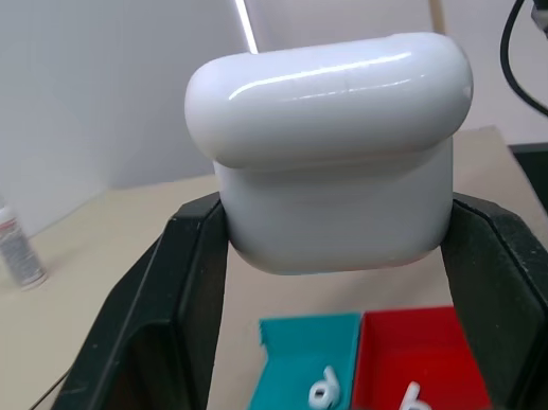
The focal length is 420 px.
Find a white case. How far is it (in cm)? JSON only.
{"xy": [326, 140], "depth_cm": 7.0}
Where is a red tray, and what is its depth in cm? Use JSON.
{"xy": [406, 345], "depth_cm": 25.6}
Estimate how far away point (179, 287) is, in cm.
6.3
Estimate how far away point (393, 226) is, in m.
0.09
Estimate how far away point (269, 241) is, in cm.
8.7
